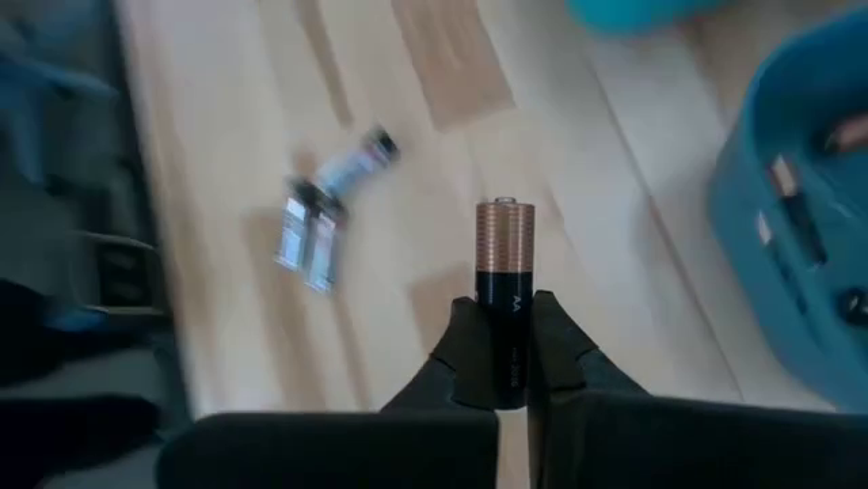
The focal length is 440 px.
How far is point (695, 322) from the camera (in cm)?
19.6
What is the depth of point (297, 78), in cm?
26.2
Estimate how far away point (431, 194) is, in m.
0.232
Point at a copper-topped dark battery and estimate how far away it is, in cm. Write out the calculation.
Pixel: (505, 216)
Endpoints: (505, 197), (505, 408)
Size in the image = 408 − 197 = 211 px
True size ≈ 4.3 cm
Depth = focal length × true size / size in the image = 440 × 4.3 / 211 = 9.0 cm
